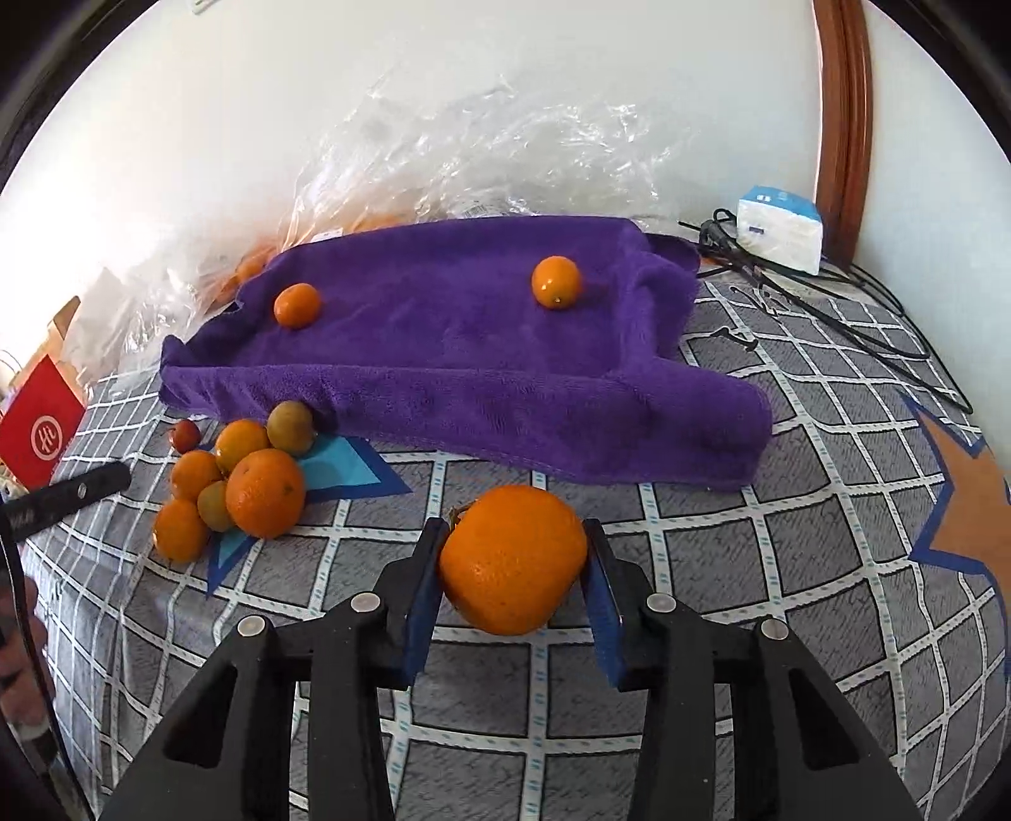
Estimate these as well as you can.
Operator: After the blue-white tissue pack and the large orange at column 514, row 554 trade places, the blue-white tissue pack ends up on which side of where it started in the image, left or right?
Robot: Left
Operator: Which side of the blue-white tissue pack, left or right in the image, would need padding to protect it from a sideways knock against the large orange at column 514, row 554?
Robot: Left
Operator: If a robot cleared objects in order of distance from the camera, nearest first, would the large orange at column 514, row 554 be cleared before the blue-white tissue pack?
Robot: Yes
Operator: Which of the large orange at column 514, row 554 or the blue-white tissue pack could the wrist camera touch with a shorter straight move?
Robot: The large orange
